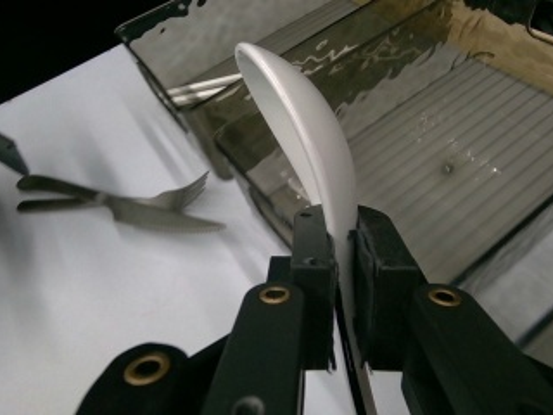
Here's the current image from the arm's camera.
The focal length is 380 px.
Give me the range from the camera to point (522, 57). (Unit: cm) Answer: roughly 29.5 centimeters
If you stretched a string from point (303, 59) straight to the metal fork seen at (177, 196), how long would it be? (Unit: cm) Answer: roughly 14.3 centimeters
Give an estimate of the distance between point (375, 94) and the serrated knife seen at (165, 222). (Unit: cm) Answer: roughly 18.5 centimeters
